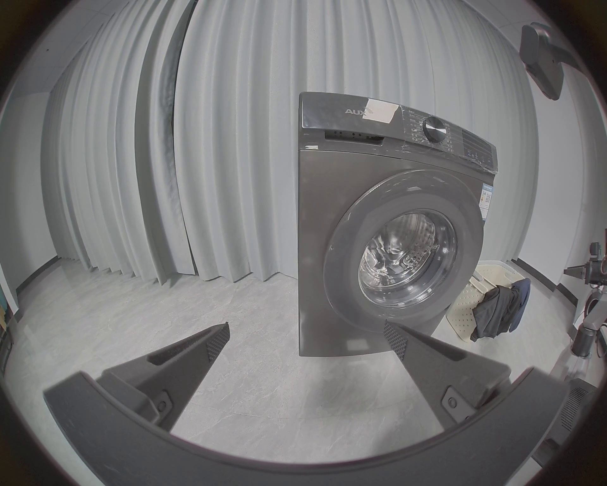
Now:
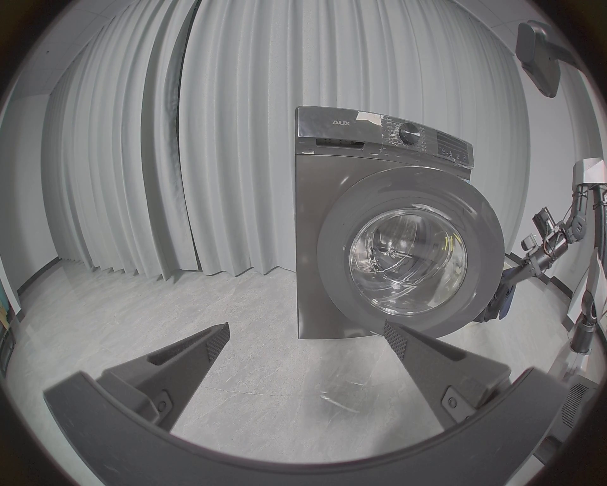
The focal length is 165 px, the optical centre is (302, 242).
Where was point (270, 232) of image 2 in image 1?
[271, 236]
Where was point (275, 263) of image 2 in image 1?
[276, 269]
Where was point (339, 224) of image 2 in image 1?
[351, 237]
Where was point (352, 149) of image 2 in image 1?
[368, 144]
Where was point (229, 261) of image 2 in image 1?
[227, 266]
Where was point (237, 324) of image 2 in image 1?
[233, 336]
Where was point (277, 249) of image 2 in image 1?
[278, 255]
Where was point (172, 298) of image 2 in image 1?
[167, 305]
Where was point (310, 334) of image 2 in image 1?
[313, 352]
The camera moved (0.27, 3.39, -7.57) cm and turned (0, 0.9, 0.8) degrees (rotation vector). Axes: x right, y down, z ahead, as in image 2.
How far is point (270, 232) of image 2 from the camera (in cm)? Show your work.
Same point in image 1: (271, 236)
Lens distortion: small
With the camera's turn undone = (271, 236) rotated by (0, -0.9, -0.8) degrees = (268, 236)
Shift in y = 236 - 232 = 4 px, too small to triangulate
Depth ≈ 104.9 cm
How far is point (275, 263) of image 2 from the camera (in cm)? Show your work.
Same point in image 1: (276, 269)
Lens distortion: small
With the camera's turn undone = (276, 269) rotated by (0, -0.9, -0.8) degrees = (274, 269)
Shift in y = 269 - 263 = 6 px, too small to triangulate
Depth ≈ 116.4 cm
